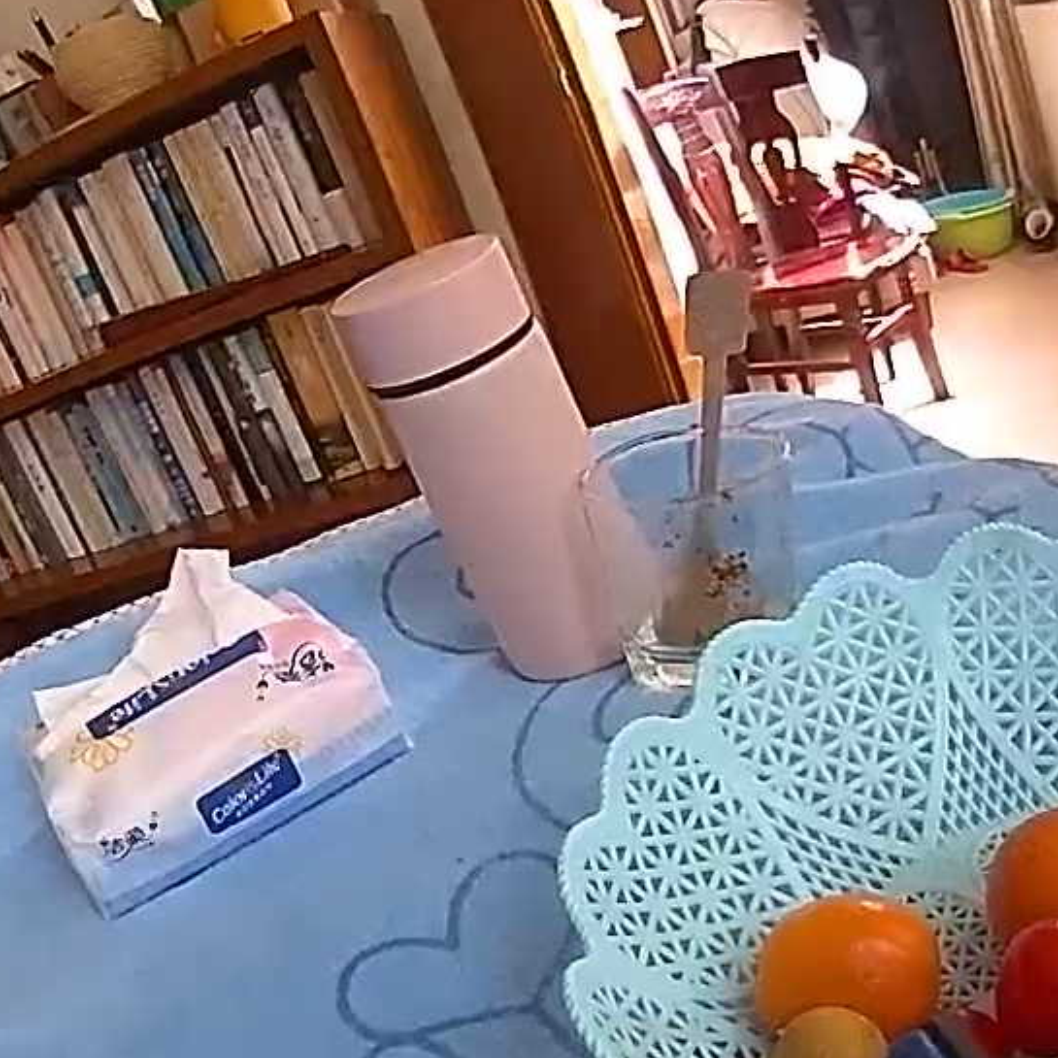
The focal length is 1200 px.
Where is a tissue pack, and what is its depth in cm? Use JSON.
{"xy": [212, 752], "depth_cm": 40.7}
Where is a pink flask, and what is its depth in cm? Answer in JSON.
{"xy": [480, 451], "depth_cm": 40.0}
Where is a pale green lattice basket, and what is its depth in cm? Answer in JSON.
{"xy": [1055, 699], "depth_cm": 28.9}
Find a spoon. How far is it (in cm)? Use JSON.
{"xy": [715, 327], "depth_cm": 41.0}
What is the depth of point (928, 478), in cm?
45.2
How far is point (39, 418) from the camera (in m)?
1.502
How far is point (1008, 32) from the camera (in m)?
3.431
